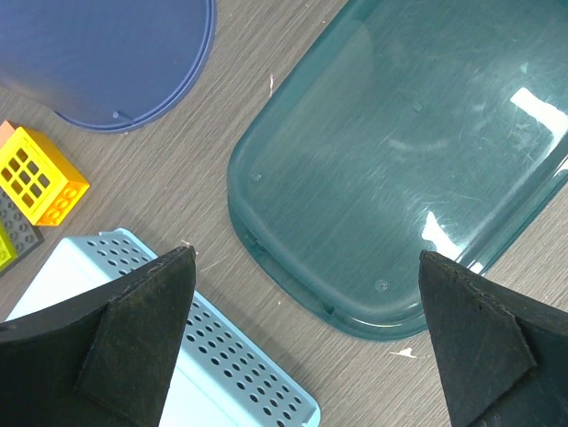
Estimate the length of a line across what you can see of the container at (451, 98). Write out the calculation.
Real size ≈ 23.7 cm
Opposite edges: (327, 28), (539, 211)
Size in pixels = √((539 − 327)² + (211 − 28)²) = 280 px
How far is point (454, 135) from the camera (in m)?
0.276
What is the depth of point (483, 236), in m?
0.273
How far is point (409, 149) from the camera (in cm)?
28.1
